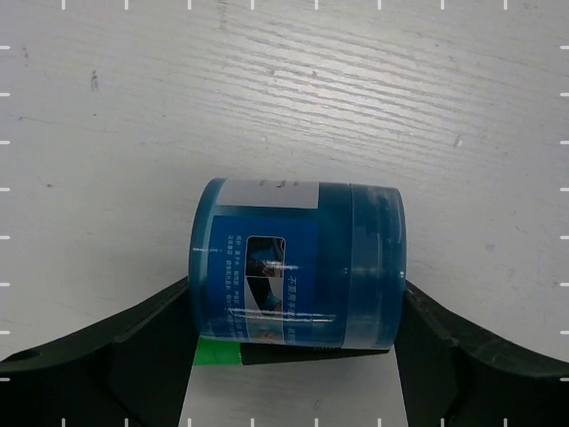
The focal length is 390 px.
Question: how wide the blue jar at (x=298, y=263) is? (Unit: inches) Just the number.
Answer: 2.9

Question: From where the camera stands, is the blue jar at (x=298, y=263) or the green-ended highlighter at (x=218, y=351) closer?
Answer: blue jar

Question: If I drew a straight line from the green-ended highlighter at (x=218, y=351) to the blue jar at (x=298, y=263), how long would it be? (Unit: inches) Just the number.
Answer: 3.4

